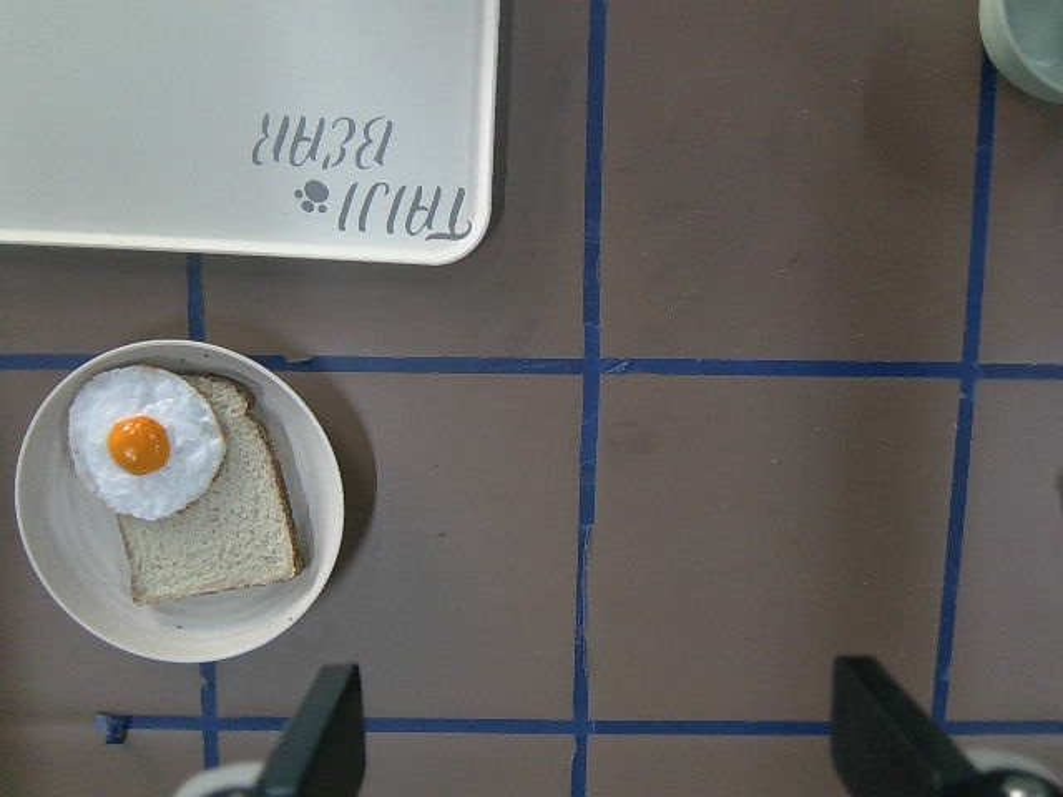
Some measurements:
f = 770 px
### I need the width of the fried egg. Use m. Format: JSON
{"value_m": 0.093}

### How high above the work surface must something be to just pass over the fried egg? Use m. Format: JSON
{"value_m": 0.035}

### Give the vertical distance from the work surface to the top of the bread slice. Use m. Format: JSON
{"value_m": 0.024}

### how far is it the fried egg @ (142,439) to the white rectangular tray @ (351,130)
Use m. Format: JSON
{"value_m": 0.220}

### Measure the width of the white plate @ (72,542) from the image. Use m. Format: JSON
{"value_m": 0.195}

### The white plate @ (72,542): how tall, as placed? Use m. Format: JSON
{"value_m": 0.025}

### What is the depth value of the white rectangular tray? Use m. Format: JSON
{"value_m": 0.460}

